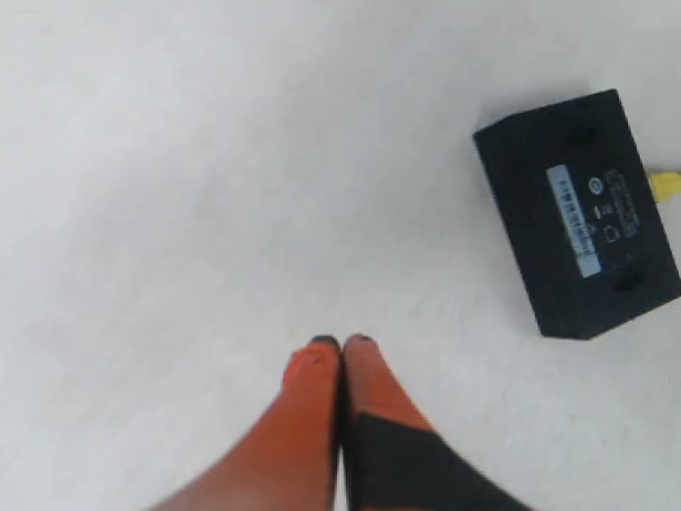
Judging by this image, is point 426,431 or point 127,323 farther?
point 127,323

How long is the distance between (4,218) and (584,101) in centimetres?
18.4

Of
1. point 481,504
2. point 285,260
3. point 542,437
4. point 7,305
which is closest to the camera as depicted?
point 481,504

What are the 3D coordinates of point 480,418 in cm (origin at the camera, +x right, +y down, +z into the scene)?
(4.9, 5.7, 19.4)

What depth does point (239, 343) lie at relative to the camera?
165mm

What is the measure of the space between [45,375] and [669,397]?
228mm

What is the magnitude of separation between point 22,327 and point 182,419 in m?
0.049

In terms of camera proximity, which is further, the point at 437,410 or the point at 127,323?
the point at 437,410

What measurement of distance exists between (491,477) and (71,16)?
0.197 meters

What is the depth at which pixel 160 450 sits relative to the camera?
157 millimetres

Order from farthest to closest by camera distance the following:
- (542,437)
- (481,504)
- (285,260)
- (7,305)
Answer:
1. (542,437)
2. (285,260)
3. (7,305)
4. (481,504)

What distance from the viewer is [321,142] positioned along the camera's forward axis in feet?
0.582

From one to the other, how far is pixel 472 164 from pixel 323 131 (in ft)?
0.189

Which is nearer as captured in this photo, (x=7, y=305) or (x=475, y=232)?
(x=7, y=305)

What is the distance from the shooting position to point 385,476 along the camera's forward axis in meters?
0.069

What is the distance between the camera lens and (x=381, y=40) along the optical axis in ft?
0.614

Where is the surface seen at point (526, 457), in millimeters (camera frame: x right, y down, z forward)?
(67, 72, 200)

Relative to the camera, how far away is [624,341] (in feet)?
0.720

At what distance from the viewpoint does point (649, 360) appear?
22.4 cm

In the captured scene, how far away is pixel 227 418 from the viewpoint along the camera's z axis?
16.3cm

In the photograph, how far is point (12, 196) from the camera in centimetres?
14.5

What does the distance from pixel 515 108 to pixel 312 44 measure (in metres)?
0.082

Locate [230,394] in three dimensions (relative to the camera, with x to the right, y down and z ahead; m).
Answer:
(-0.033, 0.041, 0.164)
